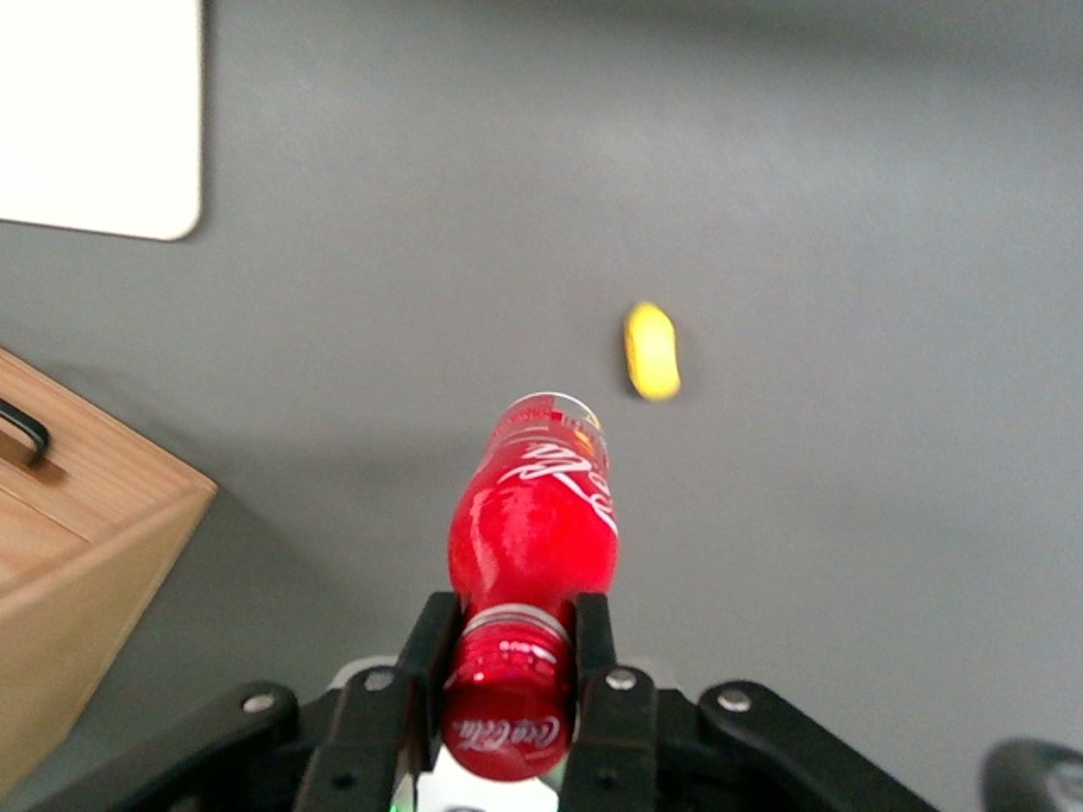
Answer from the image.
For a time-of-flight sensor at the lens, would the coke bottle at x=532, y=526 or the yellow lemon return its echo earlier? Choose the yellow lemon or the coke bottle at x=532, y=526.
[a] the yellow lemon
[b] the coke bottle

[b]

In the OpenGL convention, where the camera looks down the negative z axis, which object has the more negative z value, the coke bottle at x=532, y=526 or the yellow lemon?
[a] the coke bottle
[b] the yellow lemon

[b]

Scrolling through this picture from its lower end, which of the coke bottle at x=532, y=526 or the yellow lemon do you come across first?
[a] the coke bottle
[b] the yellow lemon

[a]

